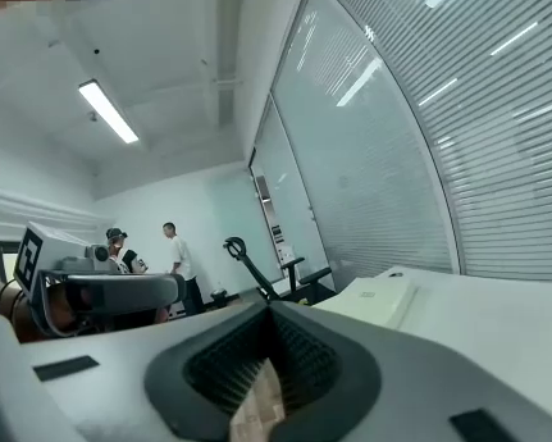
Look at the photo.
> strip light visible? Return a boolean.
true
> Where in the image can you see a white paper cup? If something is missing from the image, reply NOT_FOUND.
NOT_FOUND
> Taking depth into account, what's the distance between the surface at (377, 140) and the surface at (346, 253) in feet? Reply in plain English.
Roughly 2.6 ft.
